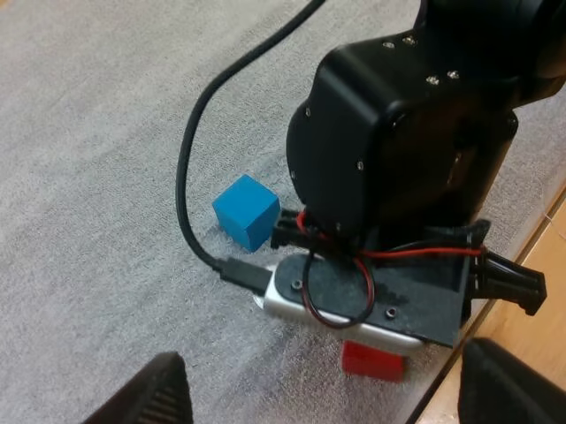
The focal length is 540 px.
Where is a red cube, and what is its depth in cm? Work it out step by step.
Location: (373, 360)
Opposite edges: (340, 356), (404, 370)
Apparent size = √((404 − 340)² + (370 − 356)²) = 66 px
True size ≈ 4.2 cm
Distance from the camera = focal length × true size ÷ apparent size = 540 × 4.2 ÷ 66 = 34.4 cm
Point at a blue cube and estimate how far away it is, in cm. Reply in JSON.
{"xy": [246, 211], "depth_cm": 42.0}
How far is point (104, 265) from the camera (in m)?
0.456
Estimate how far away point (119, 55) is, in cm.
59.7
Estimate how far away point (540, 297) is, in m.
0.291
